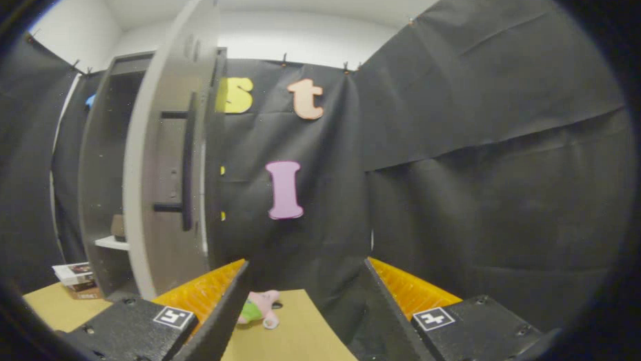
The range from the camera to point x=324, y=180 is 111.4 cm.
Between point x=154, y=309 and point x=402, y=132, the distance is 91.9 cm.
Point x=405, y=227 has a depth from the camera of 86.8 cm.
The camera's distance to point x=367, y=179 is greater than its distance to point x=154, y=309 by 107.4 cm.
